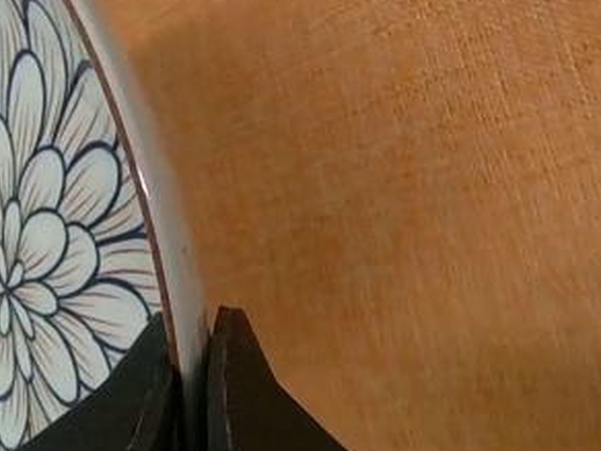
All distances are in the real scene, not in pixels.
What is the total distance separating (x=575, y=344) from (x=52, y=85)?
13.6 centimetres

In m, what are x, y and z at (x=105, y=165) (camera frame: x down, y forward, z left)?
(-0.012, 0.167, 0.040)

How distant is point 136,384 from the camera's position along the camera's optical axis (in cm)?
10.4

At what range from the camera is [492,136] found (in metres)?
0.214

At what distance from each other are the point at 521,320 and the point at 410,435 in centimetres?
4.9

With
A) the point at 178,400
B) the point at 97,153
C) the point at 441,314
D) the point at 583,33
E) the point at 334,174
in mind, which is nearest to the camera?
the point at 178,400

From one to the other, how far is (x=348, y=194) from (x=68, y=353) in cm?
9.8

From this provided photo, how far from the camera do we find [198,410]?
0.314 ft

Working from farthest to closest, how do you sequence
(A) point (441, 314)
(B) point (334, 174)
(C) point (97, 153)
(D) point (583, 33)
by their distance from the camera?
(B) point (334, 174) → (A) point (441, 314) → (D) point (583, 33) → (C) point (97, 153)

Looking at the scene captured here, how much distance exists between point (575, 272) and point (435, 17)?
77mm

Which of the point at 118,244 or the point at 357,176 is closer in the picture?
the point at 118,244

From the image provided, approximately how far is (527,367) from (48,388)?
11.9cm

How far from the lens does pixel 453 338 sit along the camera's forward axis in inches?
8.77

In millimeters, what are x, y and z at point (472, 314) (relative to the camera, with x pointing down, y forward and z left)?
(23, 219, -45)

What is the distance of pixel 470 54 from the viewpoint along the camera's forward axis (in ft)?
0.711

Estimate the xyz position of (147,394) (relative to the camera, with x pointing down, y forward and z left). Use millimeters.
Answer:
(21, 100, 19)

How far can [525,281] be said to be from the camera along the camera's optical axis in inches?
8.23

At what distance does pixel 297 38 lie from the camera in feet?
0.838

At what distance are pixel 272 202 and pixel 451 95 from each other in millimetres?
72

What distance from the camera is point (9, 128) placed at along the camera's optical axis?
18.9 centimetres

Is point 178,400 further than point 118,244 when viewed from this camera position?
No

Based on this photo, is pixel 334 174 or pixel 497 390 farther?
pixel 334 174

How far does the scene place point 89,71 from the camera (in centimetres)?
16.0
